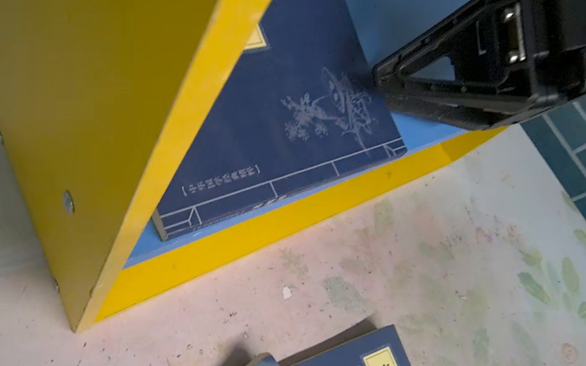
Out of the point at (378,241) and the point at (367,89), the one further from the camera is the point at (378,241).
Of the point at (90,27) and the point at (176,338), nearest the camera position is the point at (90,27).
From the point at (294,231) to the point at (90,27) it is 0.328 m.
